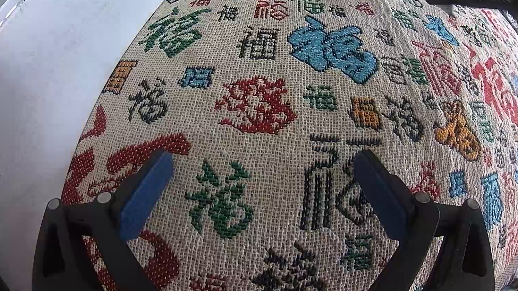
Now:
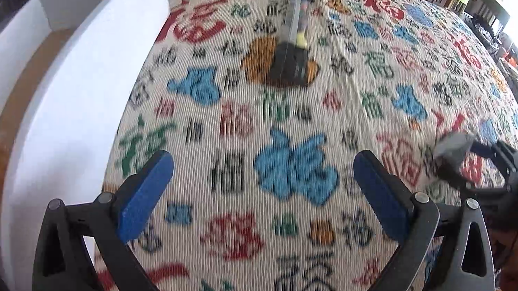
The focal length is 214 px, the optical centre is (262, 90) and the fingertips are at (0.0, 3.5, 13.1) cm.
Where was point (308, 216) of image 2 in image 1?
[348, 90]
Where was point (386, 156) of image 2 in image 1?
[424, 59]
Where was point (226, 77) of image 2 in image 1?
out of view
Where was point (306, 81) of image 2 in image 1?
out of view
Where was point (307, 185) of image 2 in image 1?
[345, 62]
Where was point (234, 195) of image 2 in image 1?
[263, 60]
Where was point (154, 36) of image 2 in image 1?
out of view
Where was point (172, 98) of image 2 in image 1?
out of view
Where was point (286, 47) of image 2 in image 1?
out of view
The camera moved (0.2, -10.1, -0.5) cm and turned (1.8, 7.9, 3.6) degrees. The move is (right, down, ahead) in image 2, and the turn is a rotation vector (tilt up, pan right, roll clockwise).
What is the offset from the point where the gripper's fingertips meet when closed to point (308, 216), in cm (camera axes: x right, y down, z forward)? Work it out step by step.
Match in image 1: (348, 90)
Lens distortion: too large to triangulate
Depth by eye ≈ 15.0 cm
Right of the camera ≈ 3.7 cm
Down from the camera ≈ 10.3 cm
From the fingertips = (right, down, depth) - fingertips = (3.7, 10.3, 15.0) - (0.0, 3.5, 13.1) = (3.7, 6.8, 1.9) cm
If I closed now, would that point be between the fingertips? no
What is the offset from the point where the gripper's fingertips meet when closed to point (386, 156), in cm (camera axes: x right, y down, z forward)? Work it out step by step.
Match in image 1: (424, 59)
Lens distortion: too large to triangulate
Depth by eye ≈ 18.5 cm
Right of the camera ≈ 12.7 cm
Down from the camera ≈ 6.8 cm
From the fingertips = (right, down, depth) - fingertips = (12.7, 6.8, 18.5) - (0.0, 3.5, 13.1) = (12.7, 3.3, 5.4) cm
If I closed now, would that point be between the fingertips? no
